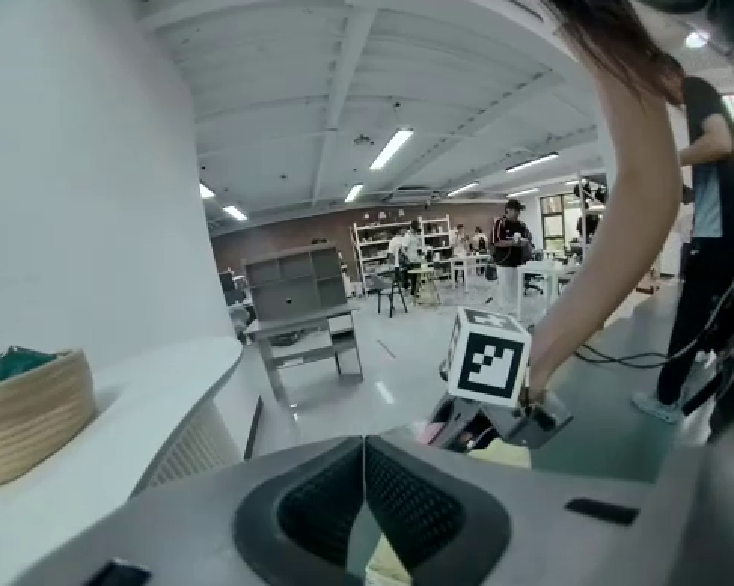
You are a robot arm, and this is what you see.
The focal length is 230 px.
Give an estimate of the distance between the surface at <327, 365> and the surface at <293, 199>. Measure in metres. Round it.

About 3.93 m

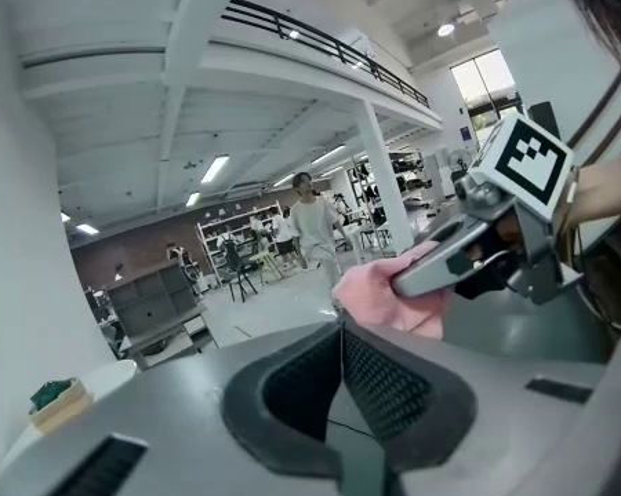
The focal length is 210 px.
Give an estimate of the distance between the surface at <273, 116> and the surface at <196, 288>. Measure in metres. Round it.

About 4.69 m

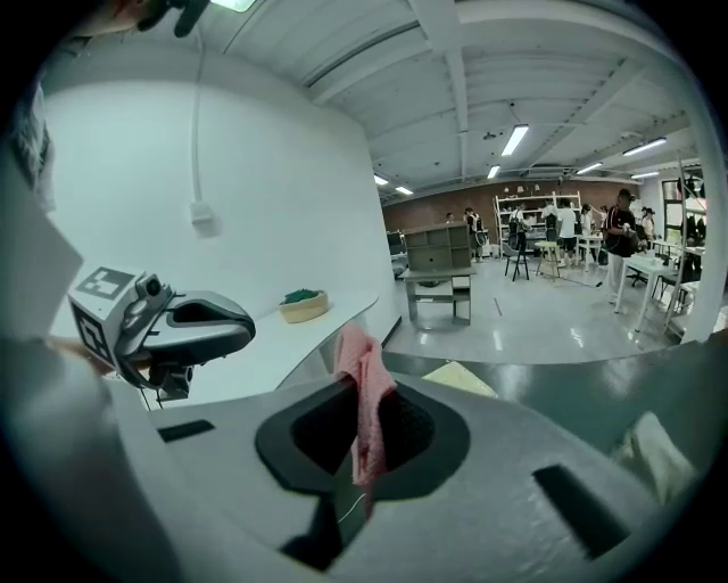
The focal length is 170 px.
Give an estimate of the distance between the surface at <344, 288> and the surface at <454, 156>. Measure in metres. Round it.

About 3.96 m

